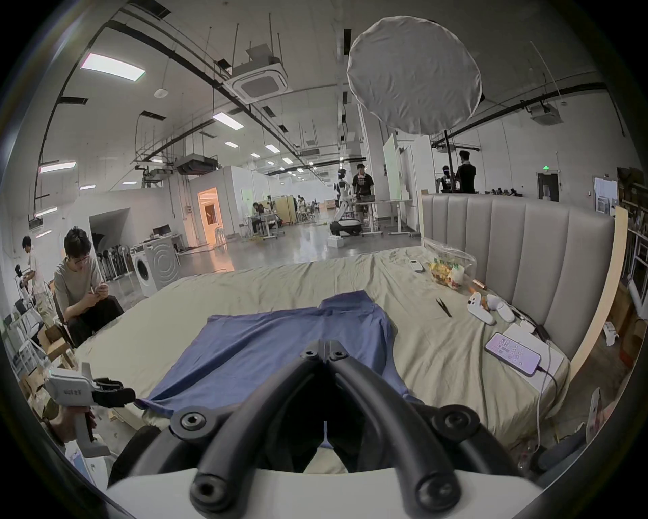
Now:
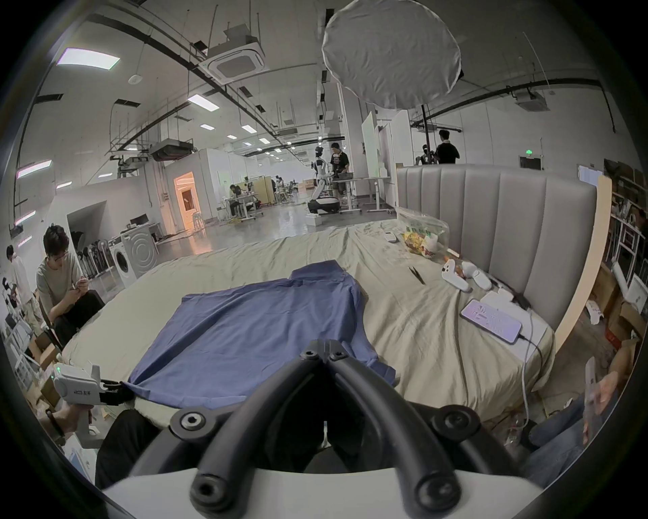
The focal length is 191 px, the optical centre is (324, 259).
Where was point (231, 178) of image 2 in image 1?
[253, 196]
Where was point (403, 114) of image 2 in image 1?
[425, 137]
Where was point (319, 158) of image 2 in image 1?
[342, 180]
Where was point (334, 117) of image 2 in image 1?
[355, 139]
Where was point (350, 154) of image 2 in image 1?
[372, 176]
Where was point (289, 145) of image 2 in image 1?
[311, 165]
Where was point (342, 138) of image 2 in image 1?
[363, 159]
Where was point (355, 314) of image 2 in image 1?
[385, 347]
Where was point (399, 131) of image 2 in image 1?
[420, 152]
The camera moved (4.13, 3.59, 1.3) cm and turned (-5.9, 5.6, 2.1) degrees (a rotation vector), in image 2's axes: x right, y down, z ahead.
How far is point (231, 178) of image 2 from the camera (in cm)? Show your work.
Same point in image 1: (253, 196)
Lens distortion: too large to triangulate
Depth by eye ≈ 672.6 cm
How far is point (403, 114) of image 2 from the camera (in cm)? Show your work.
Same point in image 1: (425, 137)
Lens distortion: too large to triangulate
Depth by eye ≈ 212.2 cm
